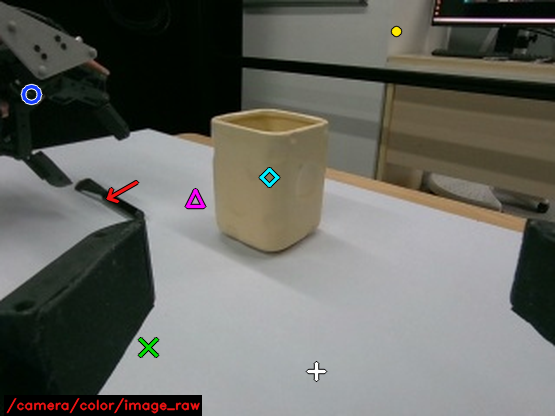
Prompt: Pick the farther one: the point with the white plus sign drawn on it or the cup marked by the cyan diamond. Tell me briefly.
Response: That's the cup marked by the cyan diamond.

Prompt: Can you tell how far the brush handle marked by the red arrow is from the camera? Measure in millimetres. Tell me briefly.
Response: Close to 417 mm.

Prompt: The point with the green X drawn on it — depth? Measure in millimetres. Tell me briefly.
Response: The camera is 233 mm from the point with the green X drawn on it.

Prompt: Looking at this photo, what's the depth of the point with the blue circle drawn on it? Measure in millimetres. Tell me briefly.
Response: Looks like 358 mm.

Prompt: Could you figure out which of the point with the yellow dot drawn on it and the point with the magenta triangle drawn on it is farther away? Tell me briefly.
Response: The point with the yellow dot drawn on it.

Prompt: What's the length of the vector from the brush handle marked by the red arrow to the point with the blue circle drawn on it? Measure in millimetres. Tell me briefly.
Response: Estimated: 120 mm.

